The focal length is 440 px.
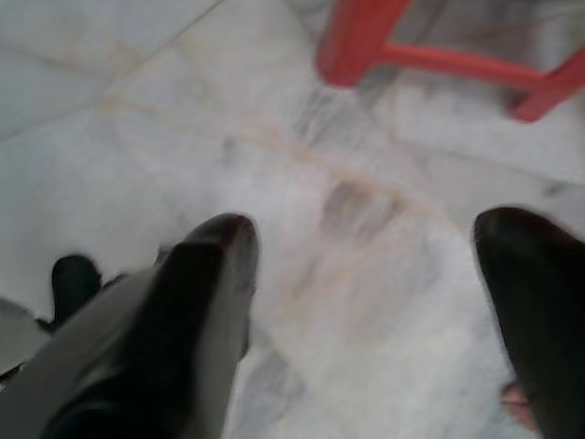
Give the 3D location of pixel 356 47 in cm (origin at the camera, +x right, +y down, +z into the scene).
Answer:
(7.2, -19.2, 48.2)

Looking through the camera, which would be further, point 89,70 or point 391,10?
point 89,70

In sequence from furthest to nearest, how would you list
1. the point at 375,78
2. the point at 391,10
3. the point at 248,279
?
the point at 375,78, the point at 391,10, the point at 248,279

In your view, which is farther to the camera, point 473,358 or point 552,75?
point 473,358

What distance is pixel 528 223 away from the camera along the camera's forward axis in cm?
8.2

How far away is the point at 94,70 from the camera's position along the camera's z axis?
62.8 cm

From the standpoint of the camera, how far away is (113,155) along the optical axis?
63.2 centimetres

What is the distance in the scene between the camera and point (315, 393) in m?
0.644

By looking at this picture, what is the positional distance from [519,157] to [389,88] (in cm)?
21.5

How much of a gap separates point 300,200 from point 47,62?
16.06 inches

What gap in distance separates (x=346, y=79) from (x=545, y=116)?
0.987 ft

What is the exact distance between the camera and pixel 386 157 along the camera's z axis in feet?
2.056

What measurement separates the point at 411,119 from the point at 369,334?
1.042 feet

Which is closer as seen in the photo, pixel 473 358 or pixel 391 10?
pixel 391 10

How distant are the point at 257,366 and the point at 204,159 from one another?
12.20 inches

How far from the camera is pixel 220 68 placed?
2.057 ft

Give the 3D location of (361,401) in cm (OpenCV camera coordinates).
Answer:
(10.3, 26.8, 64.2)

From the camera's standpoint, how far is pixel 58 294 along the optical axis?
59.6cm

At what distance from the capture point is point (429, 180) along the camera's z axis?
0.625 metres

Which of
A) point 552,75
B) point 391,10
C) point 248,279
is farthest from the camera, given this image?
point 552,75

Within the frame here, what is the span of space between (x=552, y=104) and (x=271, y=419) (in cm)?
58.6

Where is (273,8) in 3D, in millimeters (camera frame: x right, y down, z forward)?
(-27, -304, 623)

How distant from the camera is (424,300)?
63.3 cm
